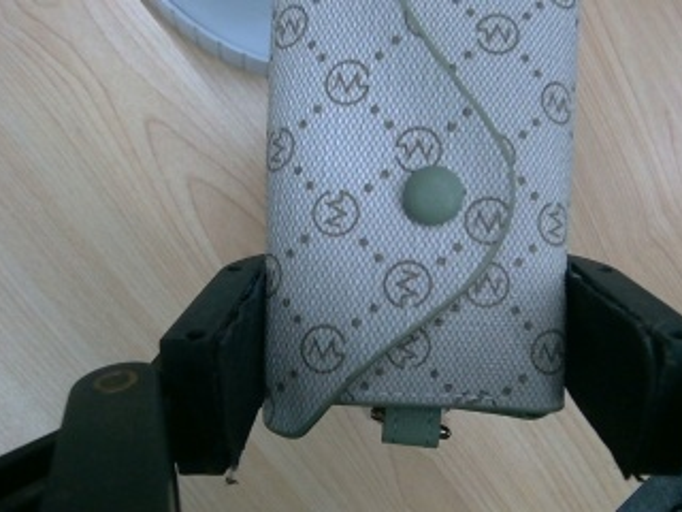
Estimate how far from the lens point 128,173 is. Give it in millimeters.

192 millimeters.

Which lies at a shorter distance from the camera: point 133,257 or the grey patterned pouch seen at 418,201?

The grey patterned pouch seen at 418,201.

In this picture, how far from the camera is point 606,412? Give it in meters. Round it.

0.07 meters.

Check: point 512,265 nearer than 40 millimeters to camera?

No.

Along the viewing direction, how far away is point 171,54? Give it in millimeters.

193 millimeters.

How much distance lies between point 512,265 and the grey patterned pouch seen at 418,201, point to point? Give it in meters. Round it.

0.02 meters.

